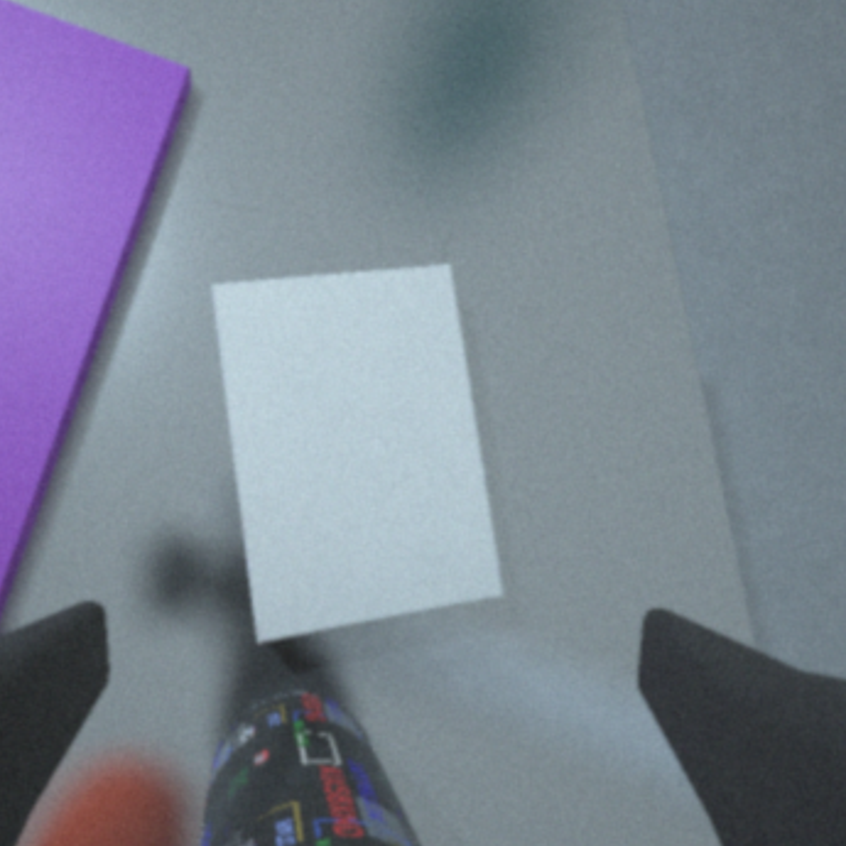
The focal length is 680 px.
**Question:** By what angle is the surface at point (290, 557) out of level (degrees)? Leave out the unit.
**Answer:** 0

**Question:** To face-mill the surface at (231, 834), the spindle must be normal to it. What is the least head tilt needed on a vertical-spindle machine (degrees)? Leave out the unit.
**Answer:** 90

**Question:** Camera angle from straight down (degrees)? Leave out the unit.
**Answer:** 16

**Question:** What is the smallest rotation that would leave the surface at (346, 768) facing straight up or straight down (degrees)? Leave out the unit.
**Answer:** 90

